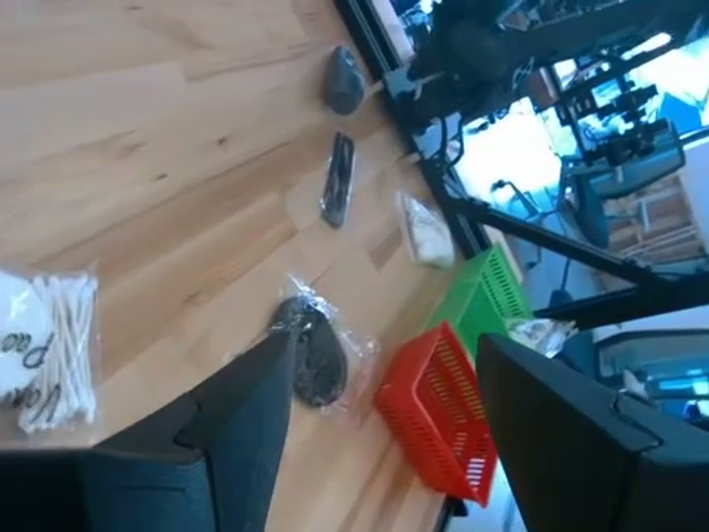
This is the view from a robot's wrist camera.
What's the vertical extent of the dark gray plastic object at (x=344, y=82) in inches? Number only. 1.5
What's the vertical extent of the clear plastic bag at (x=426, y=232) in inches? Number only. 0.7
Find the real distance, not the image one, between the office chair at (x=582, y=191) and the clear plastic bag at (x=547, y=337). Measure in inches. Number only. 118.0
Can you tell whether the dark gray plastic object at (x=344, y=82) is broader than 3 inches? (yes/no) no
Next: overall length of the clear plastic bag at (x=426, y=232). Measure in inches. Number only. 4.0
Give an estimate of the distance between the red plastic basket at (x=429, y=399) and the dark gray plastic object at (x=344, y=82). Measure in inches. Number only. 14.2
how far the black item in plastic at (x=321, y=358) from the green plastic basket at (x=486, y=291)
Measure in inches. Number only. 10.9
